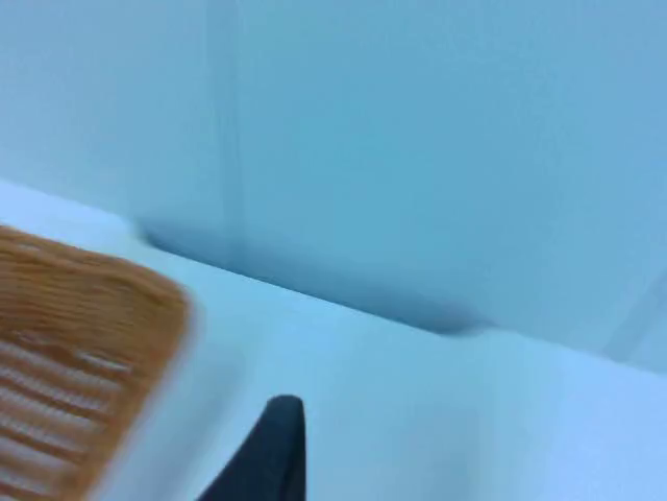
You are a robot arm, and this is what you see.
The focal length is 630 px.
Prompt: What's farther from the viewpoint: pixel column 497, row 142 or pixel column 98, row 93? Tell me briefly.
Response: Pixel column 98, row 93, by depth.

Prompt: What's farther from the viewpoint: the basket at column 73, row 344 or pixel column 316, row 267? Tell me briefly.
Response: Pixel column 316, row 267, by depth.

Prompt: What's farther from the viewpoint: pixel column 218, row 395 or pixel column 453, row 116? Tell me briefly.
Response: Pixel column 218, row 395, by depth.

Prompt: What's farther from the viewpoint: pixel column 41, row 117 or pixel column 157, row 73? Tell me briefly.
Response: Pixel column 41, row 117, by depth.

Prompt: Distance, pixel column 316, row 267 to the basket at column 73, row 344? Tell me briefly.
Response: Estimated: 24.8cm.

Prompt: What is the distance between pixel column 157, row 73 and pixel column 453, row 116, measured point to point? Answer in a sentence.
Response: It comes to 24.2cm.

